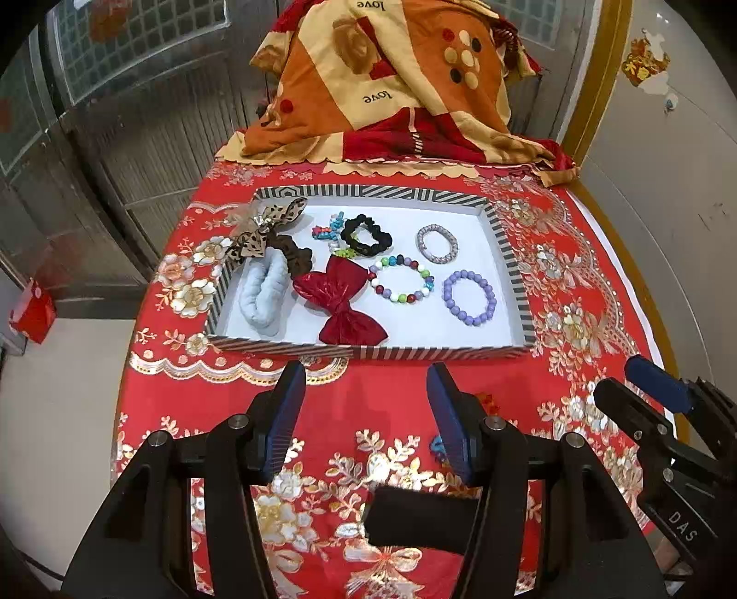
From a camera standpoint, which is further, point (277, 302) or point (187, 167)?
point (187, 167)

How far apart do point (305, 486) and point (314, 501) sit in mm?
16

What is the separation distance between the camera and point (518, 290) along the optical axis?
0.286 meters

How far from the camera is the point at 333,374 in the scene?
26.5 cm

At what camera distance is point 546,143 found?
1.649ft

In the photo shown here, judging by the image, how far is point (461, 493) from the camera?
204 mm

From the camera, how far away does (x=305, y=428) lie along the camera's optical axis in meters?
0.236

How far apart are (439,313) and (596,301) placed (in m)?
0.264

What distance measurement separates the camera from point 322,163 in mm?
454

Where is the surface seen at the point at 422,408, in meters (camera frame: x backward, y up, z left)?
(-0.249, -0.100, -0.054)

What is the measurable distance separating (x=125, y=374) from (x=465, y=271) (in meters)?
0.425

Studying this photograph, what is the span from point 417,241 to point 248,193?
0.284m

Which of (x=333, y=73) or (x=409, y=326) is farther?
(x=333, y=73)

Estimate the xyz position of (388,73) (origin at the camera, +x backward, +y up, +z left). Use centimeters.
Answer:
(-43.1, 45.4, -4.8)

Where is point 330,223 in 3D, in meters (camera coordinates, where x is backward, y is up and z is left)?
(-0.365, 0.104, 0.046)

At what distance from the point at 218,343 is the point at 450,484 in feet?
0.848

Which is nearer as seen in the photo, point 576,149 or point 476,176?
point 476,176

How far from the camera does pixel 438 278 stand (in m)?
0.326

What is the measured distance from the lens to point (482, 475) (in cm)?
6.3

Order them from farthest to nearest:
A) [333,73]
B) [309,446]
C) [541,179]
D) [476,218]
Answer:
[541,179]
[333,73]
[476,218]
[309,446]

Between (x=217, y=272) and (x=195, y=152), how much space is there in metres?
0.648

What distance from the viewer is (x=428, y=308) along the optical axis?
30.4 cm

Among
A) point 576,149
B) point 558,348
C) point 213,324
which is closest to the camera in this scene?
point 213,324
